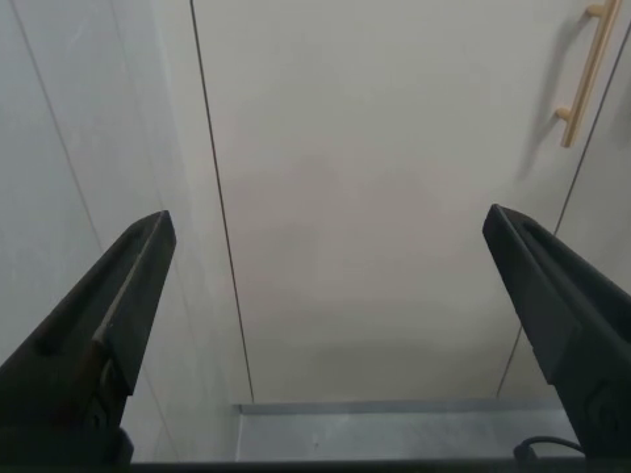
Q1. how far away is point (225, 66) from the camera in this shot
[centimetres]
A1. Roughly 47.0 cm.

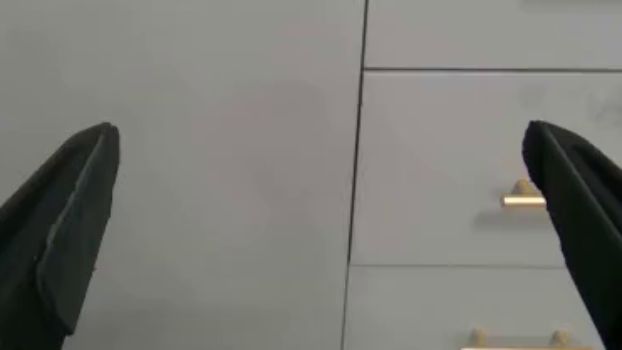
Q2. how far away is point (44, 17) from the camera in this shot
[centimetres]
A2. Roughly 46.3 cm.

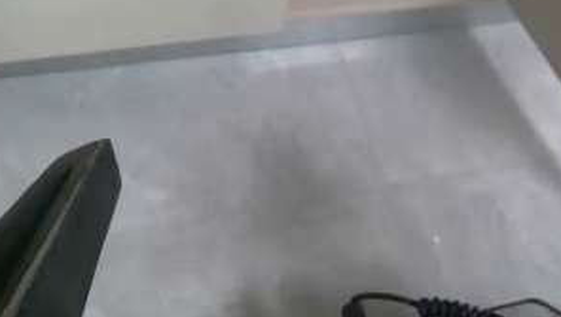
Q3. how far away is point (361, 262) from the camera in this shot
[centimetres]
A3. Roughly 86.0 cm.

